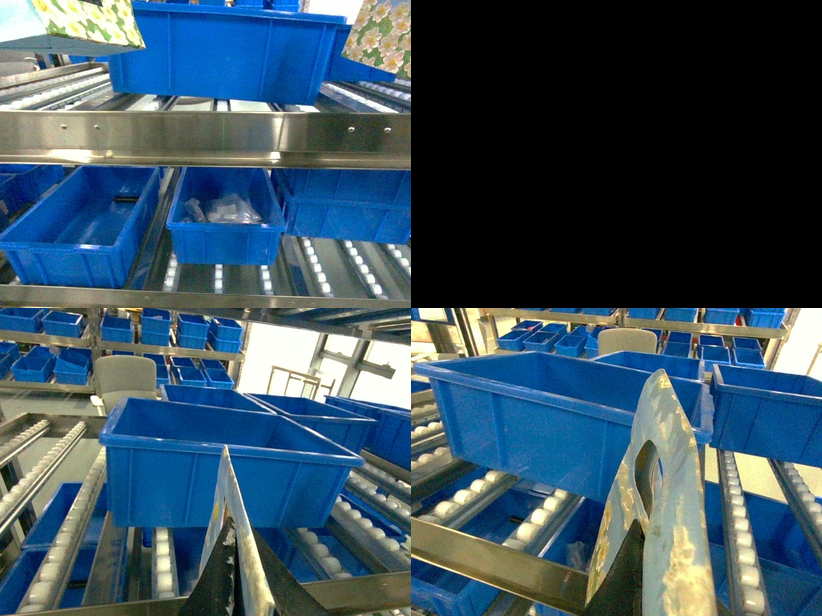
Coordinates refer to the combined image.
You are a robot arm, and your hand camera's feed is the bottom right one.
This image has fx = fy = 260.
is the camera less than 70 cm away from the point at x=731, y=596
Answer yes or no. Yes.
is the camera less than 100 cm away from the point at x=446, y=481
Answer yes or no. Yes.
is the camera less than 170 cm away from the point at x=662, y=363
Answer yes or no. Yes.
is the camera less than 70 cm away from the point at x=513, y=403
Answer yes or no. Yes.
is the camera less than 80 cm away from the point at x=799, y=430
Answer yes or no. Yes.
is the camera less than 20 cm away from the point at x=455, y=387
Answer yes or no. No.
